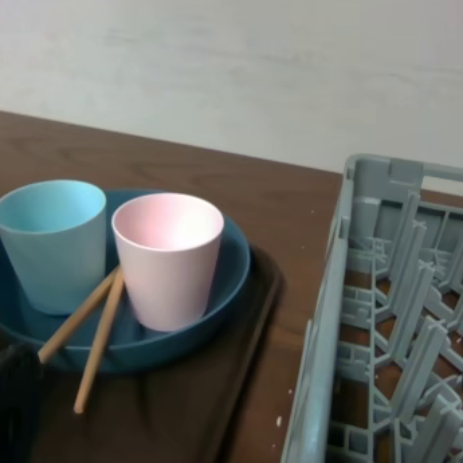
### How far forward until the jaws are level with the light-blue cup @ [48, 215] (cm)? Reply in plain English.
Something like 23.1 cm.

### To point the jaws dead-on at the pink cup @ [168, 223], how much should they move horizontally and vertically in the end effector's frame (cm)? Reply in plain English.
In the tool frame, pointing the fingers straight at the pink cup @ [168, 223] calls for a shift of 5.7 cm left and 6.7 cm down.

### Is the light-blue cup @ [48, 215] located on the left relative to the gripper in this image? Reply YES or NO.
YES

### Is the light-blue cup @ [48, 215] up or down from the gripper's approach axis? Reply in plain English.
It's down.

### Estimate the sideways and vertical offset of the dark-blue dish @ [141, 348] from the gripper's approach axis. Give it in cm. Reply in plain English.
The gripper should go 6.3 cm left and 11.1 cm down.

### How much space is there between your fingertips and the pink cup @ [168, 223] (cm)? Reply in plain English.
My estimate: 24.1 cm.

